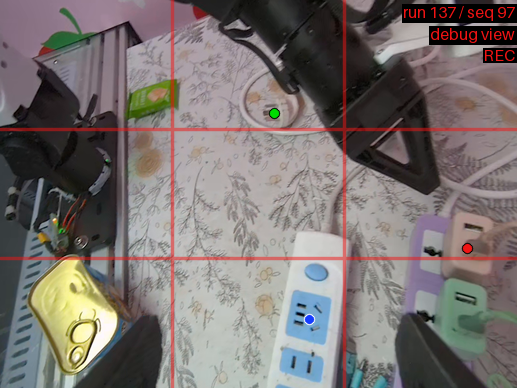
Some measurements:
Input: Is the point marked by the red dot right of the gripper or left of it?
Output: Right
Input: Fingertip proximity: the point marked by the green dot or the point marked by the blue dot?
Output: The point marked by the blue dot
